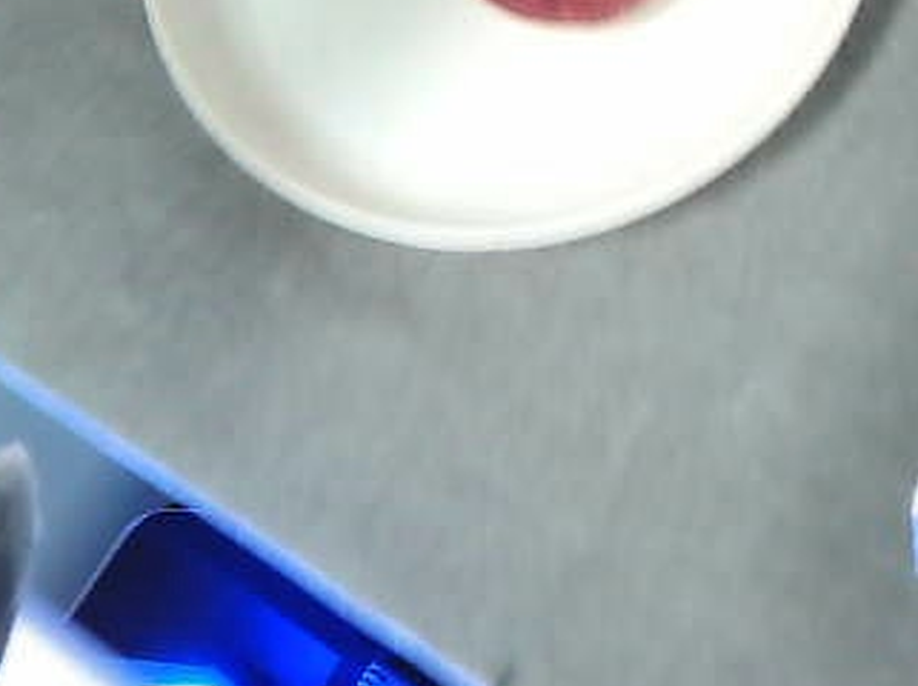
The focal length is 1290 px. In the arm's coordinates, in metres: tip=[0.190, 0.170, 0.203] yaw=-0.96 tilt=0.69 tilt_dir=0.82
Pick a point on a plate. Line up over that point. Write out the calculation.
Plate: pixel (421, 115)
Going straight down, the gripper lands at: (610, 589)
Error right in the picture ≈ -0.049 m
Error up in the picture ≈ 0.125 m
Picture right, in the arm's axes = (cos(yaw), sin(yaw)) = (cos(-0.96), sin(-0.96)) = (0.574, -0.819)
Picture up, in the arm's axes = (-sin(yaw), cos(yaw)) = (0.819, 0.574)
Move = error right · picture right + error up · picture up = -0.049 · (0.574, -0.819) + 0.125 · (0.819, 0.574) = (0.074, 0.112) m
Target = tip + move = (0.190, 0.170) + (0.074, 0.112) = (0.264, 0.282) m
Length of the move = √(0.074² + 0.112²) = 0.134 m
Lined up to begin with (within 0.02 m)? 0.134 ≥ 0.02, so no
